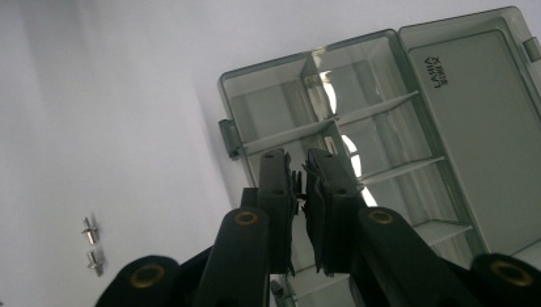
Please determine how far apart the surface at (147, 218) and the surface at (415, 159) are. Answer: 21.3 cm
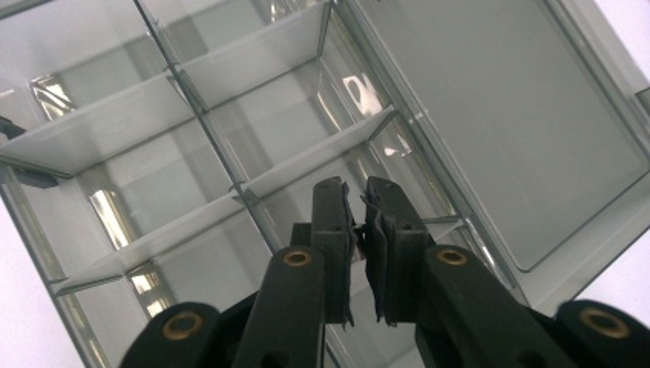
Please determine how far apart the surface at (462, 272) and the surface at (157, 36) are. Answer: 16.2 cm
